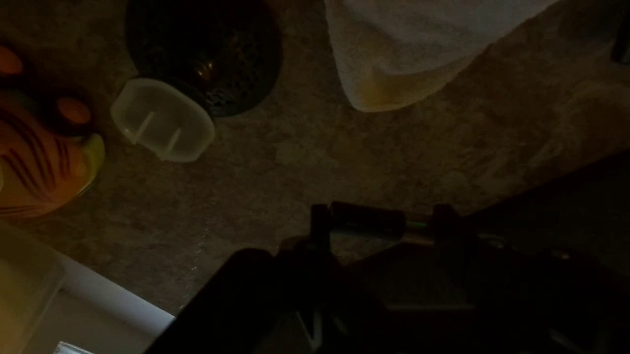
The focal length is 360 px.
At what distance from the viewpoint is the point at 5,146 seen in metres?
0.203

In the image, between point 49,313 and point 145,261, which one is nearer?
point 145,261

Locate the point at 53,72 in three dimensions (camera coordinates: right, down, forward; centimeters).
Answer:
(-16.8, -6.8, 23.1)

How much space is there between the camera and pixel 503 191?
0.311m

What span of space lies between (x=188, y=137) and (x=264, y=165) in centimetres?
12.7

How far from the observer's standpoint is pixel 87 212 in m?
0.310

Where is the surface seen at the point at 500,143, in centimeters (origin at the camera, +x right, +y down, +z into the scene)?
(14.2, -2.8, 28.0)

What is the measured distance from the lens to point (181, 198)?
304 millimetres

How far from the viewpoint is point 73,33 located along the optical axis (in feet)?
0.711

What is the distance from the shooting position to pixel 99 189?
0.294 m

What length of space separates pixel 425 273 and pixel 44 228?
0.343 meters

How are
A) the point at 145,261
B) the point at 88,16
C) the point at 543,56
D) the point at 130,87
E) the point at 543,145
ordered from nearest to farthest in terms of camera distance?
the point at 130,87, the point at 88,16, the point at 543,56, the point at 543,145, the point at 145,261

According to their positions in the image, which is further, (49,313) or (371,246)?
(49,313)

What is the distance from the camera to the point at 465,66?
0.226m

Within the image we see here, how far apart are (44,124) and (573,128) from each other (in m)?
0.364

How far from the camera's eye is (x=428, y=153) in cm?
28.4

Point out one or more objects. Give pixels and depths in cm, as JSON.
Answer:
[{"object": "orange toy", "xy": [40, 166], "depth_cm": 21.7}, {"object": "tan-brown countertop", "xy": [276, 166], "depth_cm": 28.7}, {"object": "black box", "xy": [576, 216], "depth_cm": 28.3}, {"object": "pale cap", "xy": [165, 120], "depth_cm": 15.5}, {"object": "short dark cylinder", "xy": [366, 219], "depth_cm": 16.3}, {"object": "white cloth", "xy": [394, 53], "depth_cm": 22.1}]

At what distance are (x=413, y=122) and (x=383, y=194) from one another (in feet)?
0.237
